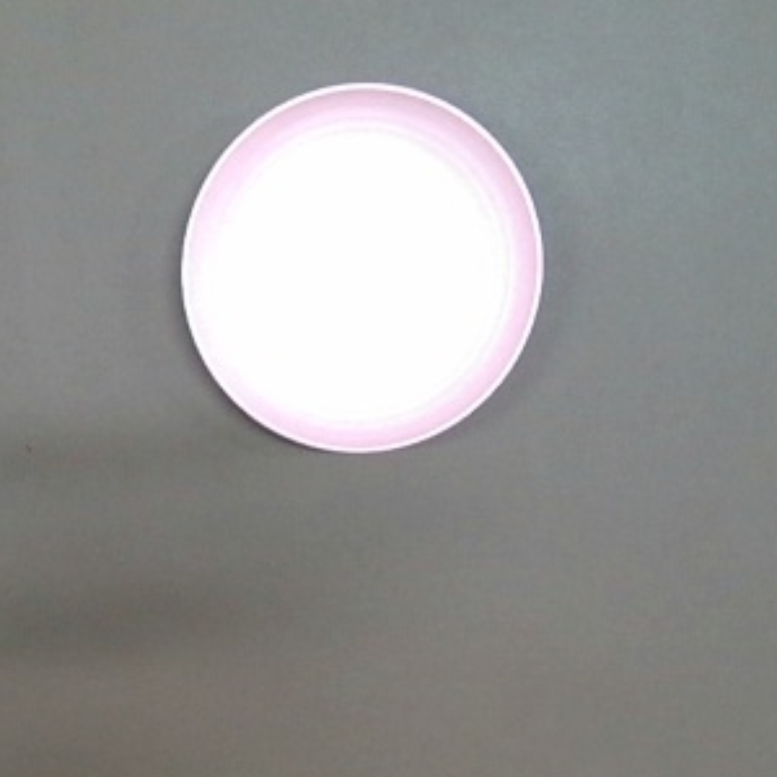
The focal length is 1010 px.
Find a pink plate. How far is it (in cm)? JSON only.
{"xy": [361, 262], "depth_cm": 55.7}
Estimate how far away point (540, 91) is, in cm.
54.3
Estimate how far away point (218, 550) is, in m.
0.612
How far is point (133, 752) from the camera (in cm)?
64.6
